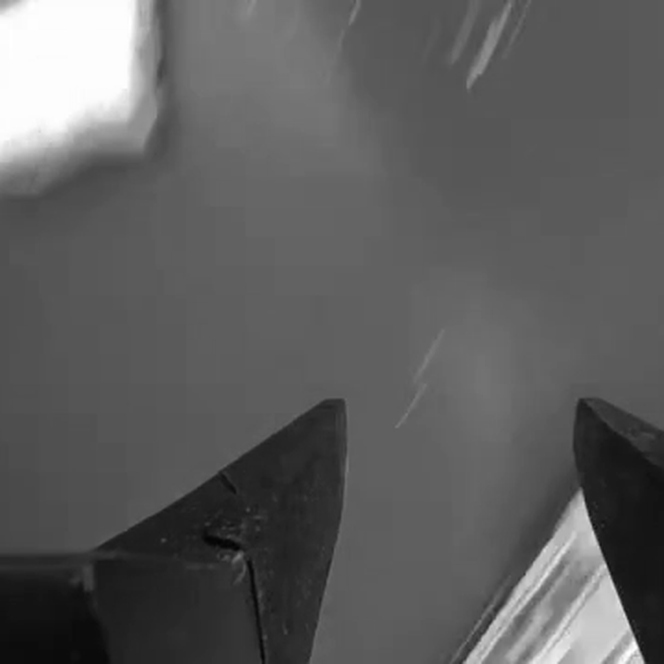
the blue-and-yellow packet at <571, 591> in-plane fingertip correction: 1.5 in right, 3.5 in down.
